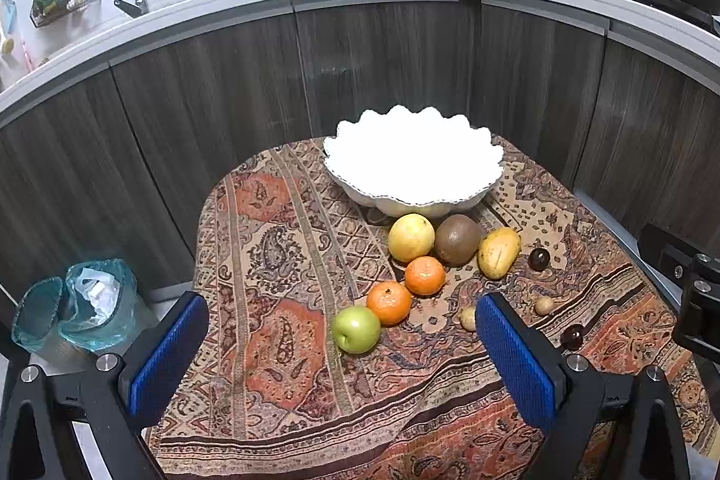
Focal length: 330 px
The physical width of the yellow fruit at x=411, y=235 comes out to 5.8 centimetres.
Between the patterned paisley cloth and the white scalloped bowl, the more distant from the lens is the white scalloped bowl.
The camera's distance to the yellow fruit at x=411, y=235 comes out to 36.4 centimetres.
